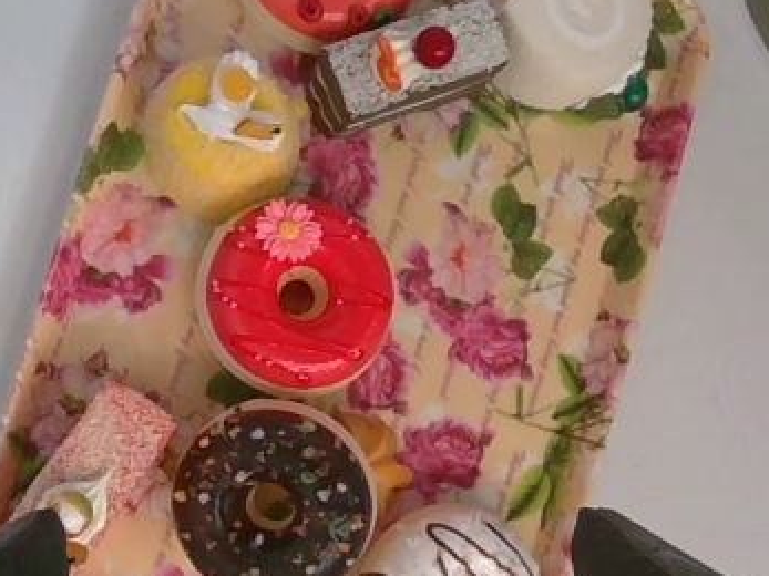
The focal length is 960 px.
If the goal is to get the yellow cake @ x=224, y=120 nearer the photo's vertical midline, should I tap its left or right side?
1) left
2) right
1
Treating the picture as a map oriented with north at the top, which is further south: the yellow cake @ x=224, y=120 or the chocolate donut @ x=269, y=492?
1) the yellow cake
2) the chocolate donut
2
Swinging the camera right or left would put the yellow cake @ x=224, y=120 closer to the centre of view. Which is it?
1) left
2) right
1
